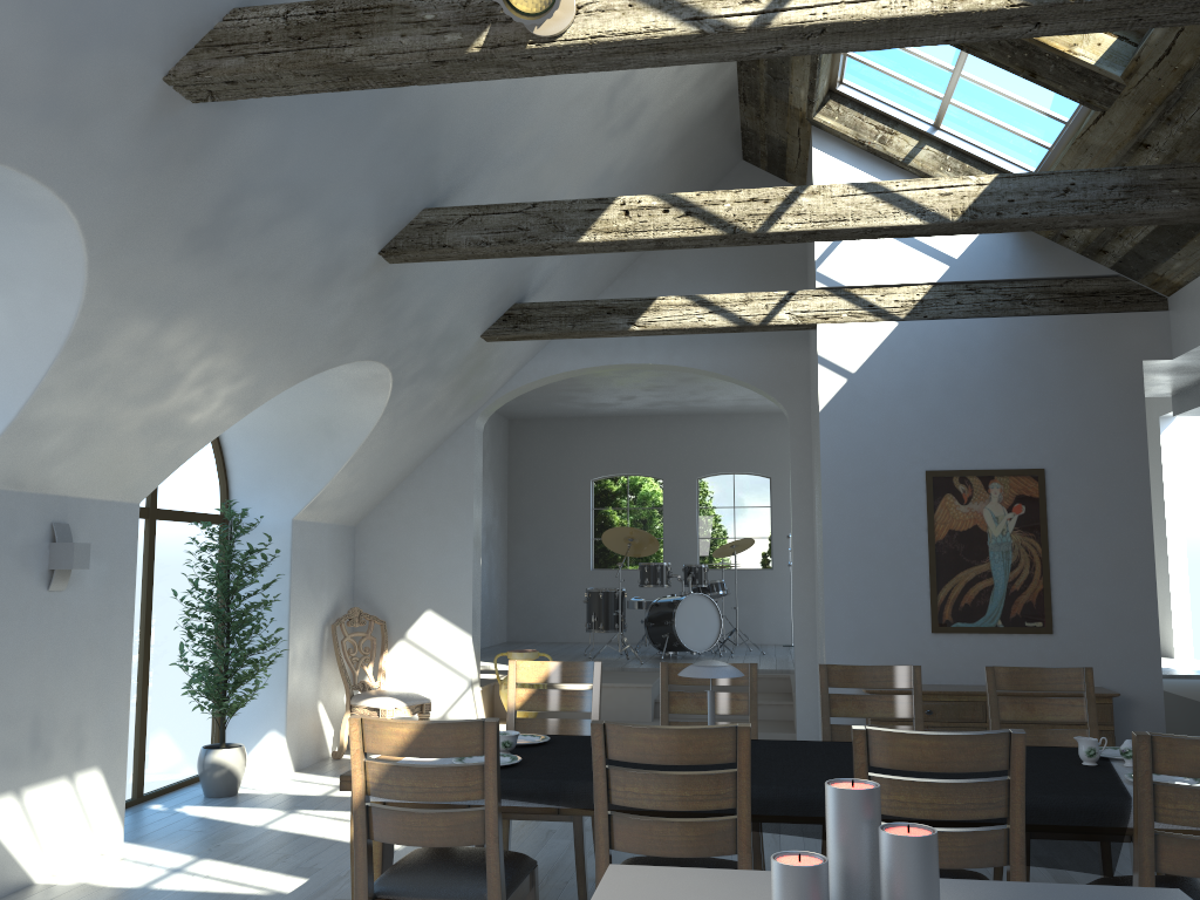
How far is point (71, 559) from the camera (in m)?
4.970
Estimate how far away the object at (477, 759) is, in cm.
379.2
